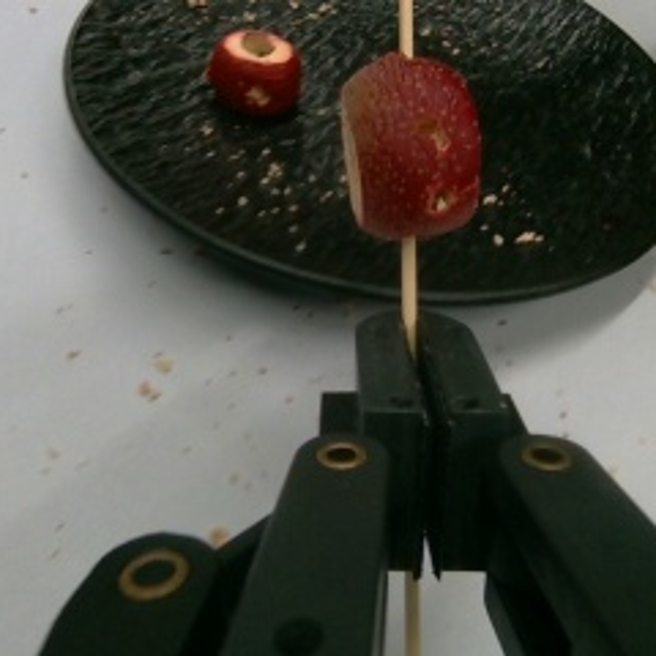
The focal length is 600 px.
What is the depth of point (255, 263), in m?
0.142
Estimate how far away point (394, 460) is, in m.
0.078
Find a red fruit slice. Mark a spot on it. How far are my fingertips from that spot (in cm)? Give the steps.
Where the fingertips would meet: at (398, 367), depth: about 11.4 cm
Red fruit slice: at (408, 107), depth: about 8.3 cm
Ahead = object depth - fingertip depth = 8.3 - 11.4 = -3.1 cm
Right of the fingertips: about -0.1 cm
Down from the fingertips: about -3.8 cm
Distance = sqrt(ahead^2 + right^2 + down^2) = sqrt((-3.1)^2 + (-0.1)^2 + (-3.8)^2) = 4.9 cm
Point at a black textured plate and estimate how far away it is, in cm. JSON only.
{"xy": [236, 176], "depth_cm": 17.2}
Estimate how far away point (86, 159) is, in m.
0.187
